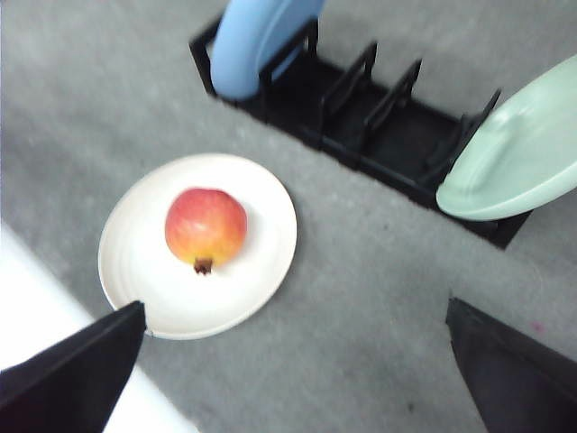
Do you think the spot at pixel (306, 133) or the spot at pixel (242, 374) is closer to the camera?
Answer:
The spot at pixel (242, 374).
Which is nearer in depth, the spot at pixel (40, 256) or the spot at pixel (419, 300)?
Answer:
The spot at pixel (419, 300).
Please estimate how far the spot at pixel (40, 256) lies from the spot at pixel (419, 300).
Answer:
~40.1 cm.
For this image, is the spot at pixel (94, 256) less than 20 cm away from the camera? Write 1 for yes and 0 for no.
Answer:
0
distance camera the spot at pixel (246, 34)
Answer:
~38.4 cm.
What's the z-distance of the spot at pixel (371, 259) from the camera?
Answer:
~40.7 cm.
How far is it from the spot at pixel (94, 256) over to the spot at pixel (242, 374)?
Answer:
~21.0 cm.
